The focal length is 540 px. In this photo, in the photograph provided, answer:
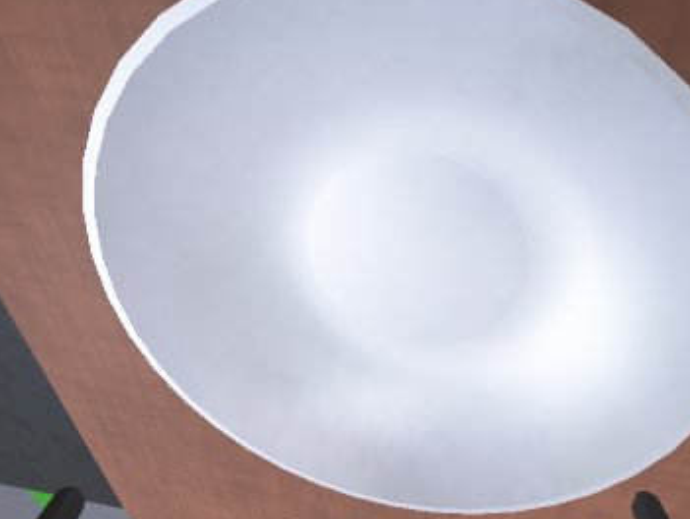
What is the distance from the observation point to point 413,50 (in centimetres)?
12.9

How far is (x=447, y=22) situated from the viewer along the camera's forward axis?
0.117 m

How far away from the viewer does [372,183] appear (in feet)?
0.536

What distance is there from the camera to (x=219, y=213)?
0.573 ft

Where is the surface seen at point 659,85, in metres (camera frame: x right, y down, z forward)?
(0.055, -0.030, 0.094)

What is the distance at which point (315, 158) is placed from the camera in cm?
16.4

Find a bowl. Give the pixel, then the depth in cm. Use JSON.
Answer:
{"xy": [421, 229], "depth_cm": 16.6}

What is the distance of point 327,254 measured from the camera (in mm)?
183

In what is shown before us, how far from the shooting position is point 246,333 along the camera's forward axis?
19.7cm

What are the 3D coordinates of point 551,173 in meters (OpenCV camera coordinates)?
(0.055, -0.022, 0.143)

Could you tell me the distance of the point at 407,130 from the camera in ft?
0.496
